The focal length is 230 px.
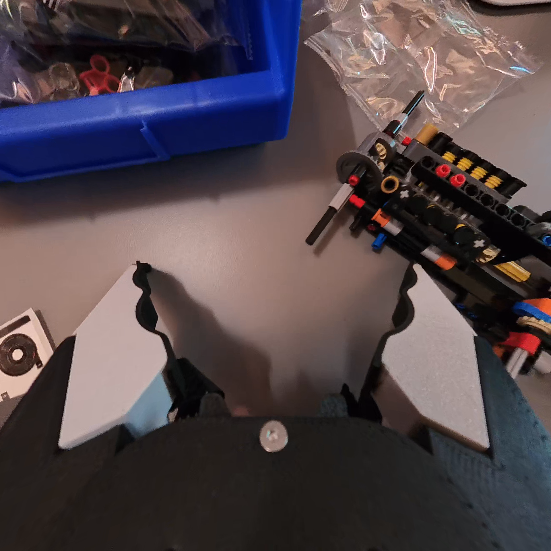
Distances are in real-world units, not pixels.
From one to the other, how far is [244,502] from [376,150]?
145 mm

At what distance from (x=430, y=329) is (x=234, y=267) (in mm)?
102

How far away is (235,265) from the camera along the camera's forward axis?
141mm

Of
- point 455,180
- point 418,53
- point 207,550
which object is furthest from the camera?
point 418,53

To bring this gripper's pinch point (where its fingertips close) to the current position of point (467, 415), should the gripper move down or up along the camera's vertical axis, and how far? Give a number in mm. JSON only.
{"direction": "down", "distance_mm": 49}

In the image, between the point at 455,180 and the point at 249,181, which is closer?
the point at 455,180

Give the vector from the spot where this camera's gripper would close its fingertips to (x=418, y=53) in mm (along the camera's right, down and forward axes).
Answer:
(95, -132, 2)

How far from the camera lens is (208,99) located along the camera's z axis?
0.318 feet

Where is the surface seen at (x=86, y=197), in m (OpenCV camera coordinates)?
(-0.120, -0.049, 0.146)

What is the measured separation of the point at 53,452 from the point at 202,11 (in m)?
0.17

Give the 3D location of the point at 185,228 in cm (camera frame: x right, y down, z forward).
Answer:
(-5.6, -2.9, 14.4)

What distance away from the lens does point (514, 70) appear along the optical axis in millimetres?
150

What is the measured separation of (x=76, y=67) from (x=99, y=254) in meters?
0.09

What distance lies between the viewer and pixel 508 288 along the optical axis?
0.395ft

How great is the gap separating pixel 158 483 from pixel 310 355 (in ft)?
0.33

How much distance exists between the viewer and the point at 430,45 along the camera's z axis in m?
0.15

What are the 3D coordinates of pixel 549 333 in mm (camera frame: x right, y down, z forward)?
(131, 28, 110)

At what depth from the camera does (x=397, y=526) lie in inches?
1.50

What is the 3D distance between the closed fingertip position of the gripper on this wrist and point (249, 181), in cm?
4.8

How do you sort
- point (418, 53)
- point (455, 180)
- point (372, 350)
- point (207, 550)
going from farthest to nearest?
point (418, 53) → point (372, 350) → point (455, 180) → point (207, 550)

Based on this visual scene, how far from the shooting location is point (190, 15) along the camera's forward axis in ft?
0.33

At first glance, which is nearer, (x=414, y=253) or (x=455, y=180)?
(x=455, y=180)

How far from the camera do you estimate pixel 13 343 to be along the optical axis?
5.27 inches

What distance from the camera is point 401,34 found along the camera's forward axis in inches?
6.11

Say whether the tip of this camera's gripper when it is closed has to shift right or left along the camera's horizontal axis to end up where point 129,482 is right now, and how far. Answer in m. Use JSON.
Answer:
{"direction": "left", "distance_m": 0.027}

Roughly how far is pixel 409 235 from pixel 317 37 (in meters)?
0.15
